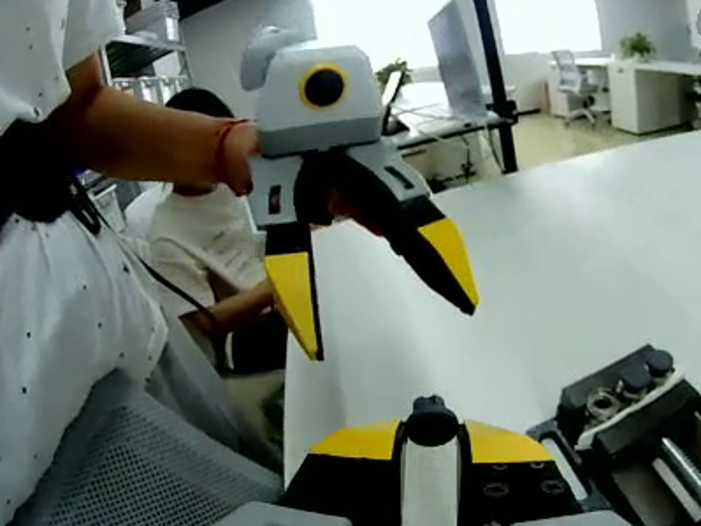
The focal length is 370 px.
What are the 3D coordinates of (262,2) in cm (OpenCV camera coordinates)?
(-120.4, -302.8, 357.5)

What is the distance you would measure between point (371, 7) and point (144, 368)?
14.894ft

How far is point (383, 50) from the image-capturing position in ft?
12.536

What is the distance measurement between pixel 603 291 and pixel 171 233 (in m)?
0.887

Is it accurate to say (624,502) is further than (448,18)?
No

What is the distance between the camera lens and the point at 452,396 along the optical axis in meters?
0.287

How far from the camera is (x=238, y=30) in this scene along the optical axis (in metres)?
3.722

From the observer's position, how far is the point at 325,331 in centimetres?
41.8

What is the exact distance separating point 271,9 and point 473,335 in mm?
4610

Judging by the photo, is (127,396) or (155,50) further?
(155,50)

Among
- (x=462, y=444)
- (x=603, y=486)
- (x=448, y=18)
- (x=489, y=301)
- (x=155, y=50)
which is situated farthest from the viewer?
(x=155, y=50)

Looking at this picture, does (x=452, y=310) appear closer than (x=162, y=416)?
No

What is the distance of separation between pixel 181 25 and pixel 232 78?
109.1cm

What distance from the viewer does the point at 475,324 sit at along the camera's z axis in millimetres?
351

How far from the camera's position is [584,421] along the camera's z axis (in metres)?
0.185

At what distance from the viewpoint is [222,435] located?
0.317 m

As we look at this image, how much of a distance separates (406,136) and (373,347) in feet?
1.572

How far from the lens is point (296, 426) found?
310 mm

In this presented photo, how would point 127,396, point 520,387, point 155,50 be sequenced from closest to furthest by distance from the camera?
point 127,396 → point 520,387 → point 155,50

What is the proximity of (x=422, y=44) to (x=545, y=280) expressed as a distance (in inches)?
167.14

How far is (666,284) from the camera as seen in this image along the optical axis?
287 mm

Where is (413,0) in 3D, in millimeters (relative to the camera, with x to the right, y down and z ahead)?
(605, -3054, 3527)

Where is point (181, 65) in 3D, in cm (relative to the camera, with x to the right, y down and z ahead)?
(-166.9, -177.0, 288.8)
